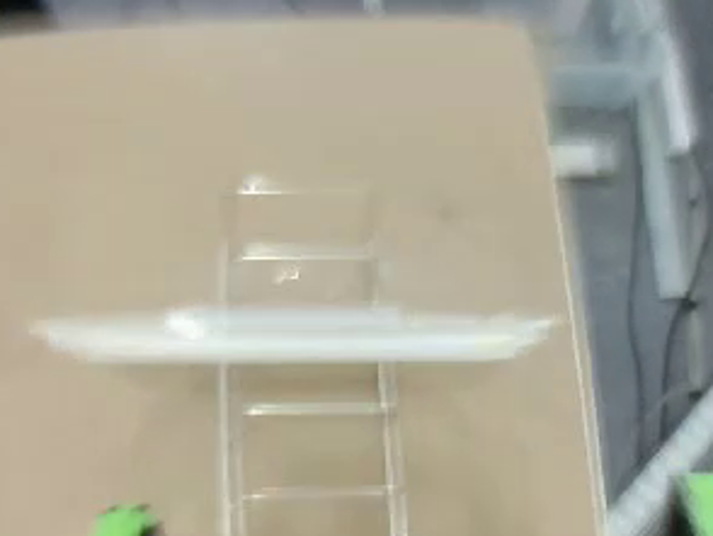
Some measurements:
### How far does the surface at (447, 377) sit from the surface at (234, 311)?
Somewhere around 13.1 centimetres.

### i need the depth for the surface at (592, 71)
174.3 centimetres from the camera.

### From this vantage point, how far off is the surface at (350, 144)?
About 56.3 centimetres from the camera.

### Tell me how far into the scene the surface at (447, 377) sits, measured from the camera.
51.7 centimetres.

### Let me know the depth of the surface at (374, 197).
The surface at (374, 197) sits about 55.2 centimetres away.

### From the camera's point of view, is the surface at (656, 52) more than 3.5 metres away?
No

